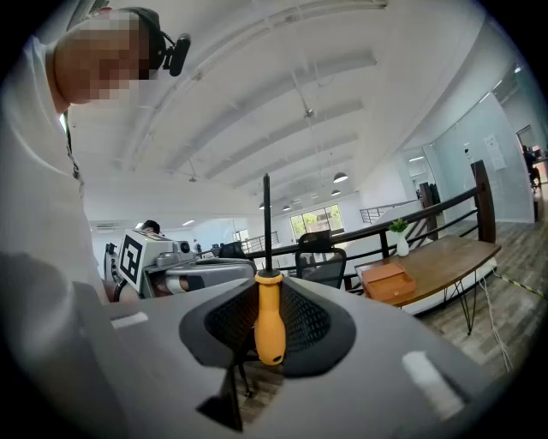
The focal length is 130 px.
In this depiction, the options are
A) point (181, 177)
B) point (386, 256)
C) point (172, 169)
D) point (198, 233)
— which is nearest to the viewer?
point (386, 256)

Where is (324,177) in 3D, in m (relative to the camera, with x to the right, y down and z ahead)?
(2.931, -2.050, 6.525)

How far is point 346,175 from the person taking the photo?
12.832ft

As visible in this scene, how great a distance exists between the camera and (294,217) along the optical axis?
7383 mm

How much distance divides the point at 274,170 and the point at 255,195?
2.161 m

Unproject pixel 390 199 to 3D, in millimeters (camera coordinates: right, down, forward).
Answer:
(3945, -552, 3376)

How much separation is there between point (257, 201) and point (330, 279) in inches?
246.88

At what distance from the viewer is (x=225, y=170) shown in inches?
171.62

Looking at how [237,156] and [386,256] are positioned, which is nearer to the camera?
[386,256]

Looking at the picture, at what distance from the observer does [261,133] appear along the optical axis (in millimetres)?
3314

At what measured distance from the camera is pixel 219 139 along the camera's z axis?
305.5 centimetres

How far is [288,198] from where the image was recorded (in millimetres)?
7434

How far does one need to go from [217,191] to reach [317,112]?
4.609 metres

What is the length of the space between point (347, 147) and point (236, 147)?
4169mm

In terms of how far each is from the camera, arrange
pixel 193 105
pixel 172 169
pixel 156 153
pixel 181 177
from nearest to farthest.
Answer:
pixel 193 105, pixel 156 153, pixel 172 169, pixel 181 177

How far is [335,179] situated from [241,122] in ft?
11.286

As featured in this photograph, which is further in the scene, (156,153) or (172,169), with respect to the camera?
(172,169)

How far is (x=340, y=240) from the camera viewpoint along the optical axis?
113.1 cm

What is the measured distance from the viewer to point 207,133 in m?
2.650

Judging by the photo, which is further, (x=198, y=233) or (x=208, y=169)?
(x=198, y=233)

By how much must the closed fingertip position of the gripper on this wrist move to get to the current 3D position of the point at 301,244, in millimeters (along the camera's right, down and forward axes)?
(314, 227, 1125)

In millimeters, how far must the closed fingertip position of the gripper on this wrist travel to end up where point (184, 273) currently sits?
97

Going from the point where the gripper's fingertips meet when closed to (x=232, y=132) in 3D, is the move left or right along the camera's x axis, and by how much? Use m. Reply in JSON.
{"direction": "left", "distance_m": 0.974}

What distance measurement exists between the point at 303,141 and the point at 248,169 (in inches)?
88.54

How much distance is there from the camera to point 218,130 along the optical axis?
2563 mm

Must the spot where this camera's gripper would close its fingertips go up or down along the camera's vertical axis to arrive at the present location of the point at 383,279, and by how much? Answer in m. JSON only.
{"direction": "down", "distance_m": 0.330}

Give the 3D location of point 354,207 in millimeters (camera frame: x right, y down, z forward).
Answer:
(4729, -506, 6513)
